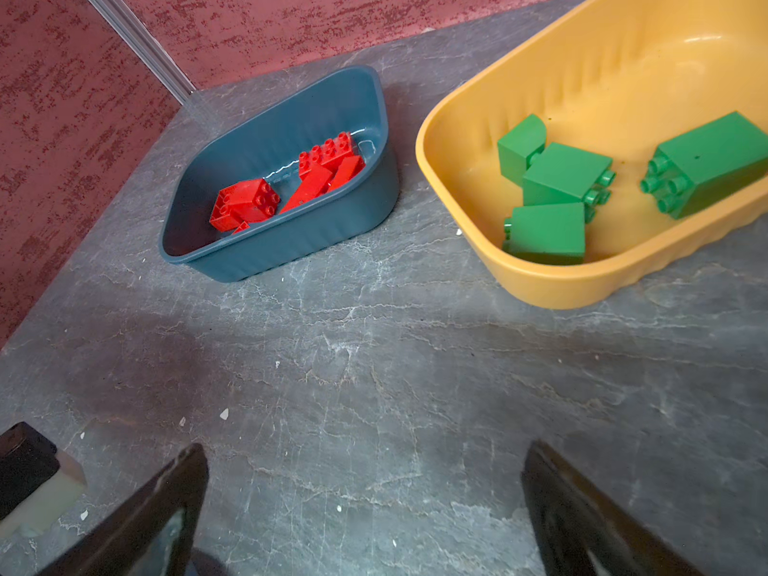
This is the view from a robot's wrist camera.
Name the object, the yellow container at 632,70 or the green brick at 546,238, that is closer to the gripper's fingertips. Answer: The green brick.
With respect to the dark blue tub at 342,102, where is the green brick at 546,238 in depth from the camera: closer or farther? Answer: Closer.
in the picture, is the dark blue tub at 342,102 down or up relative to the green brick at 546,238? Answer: Up.
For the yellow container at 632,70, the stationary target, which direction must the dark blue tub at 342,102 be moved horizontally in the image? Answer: Right.
